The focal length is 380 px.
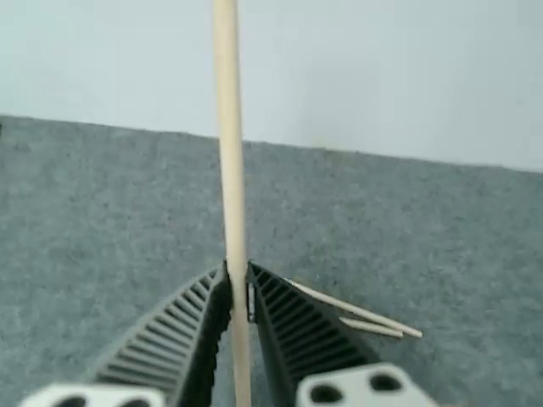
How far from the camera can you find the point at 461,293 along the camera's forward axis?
0.351m

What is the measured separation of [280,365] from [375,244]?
292 mm

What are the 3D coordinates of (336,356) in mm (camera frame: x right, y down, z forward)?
(16, 35, 87)

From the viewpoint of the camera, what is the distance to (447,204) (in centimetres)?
39.9

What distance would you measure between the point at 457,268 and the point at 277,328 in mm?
323

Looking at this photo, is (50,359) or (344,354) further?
(50,359)

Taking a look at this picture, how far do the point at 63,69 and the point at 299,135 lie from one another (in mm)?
276

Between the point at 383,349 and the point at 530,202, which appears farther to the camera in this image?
the point at 530,202

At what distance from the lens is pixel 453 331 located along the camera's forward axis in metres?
0.332

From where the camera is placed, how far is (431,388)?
1.002ft

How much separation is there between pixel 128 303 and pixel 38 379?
0.234 feet

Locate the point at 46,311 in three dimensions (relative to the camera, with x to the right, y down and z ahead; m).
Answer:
(-0.152, 0.079, 0.271)

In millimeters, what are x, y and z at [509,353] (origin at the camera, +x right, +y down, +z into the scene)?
(214, 134, 335)

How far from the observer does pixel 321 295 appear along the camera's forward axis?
32.1 centimetres

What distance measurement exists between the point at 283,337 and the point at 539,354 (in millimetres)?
362

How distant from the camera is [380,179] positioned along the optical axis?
0.399 m

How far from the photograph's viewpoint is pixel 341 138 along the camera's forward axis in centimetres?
48.2

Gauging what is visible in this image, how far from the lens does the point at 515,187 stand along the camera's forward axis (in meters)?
0.433

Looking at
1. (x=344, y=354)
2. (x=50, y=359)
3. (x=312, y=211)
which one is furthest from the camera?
(x=312, y=211)

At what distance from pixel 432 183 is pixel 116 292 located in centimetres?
32.4

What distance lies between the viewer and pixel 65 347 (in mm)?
263

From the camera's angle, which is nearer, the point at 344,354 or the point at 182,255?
the point at 344,354

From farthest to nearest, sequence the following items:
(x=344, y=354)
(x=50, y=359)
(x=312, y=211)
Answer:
1. (x=312, y=211)
2. (x=50, y=359)
3. (x=344, y=354)
